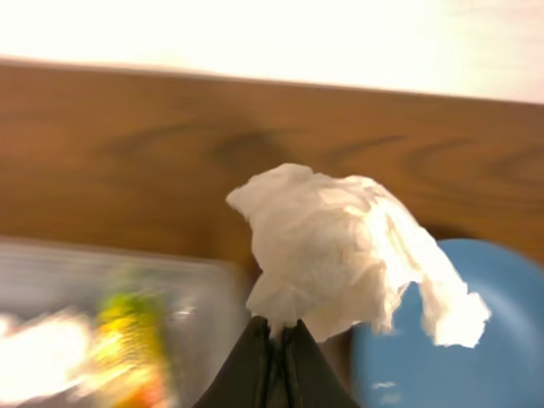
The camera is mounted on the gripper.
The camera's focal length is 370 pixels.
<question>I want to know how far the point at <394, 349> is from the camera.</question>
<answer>~30.1 centimeters</answer>
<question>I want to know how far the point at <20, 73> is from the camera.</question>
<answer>~36.3 centimeters</answer>
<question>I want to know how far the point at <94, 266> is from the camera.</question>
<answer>~29.3 centimeters</answer>
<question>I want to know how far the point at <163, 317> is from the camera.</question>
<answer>~25.5 centimeters</answer>
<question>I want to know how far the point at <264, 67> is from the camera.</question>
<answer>~39.7 centimeters</answer>
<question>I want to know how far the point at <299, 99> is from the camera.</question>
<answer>~40.7 centimeters</answer>
